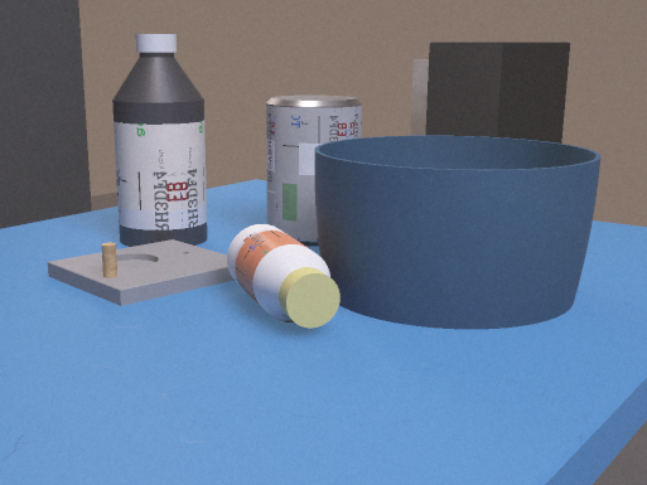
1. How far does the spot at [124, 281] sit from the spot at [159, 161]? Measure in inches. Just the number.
5
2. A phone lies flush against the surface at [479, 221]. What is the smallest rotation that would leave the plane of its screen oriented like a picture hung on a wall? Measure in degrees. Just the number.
3
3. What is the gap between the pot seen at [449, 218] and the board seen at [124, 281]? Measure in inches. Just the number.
2
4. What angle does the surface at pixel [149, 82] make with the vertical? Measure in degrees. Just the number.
35
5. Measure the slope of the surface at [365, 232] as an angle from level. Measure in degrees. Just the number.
86
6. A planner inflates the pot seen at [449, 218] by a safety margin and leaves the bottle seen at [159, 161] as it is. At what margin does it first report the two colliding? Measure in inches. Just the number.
5
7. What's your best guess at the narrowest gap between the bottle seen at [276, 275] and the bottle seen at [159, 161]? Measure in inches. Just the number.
5
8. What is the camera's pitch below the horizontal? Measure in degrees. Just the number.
13
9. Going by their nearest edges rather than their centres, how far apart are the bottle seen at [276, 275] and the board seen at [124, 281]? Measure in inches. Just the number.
1
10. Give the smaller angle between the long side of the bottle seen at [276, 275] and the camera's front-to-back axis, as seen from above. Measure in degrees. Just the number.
21
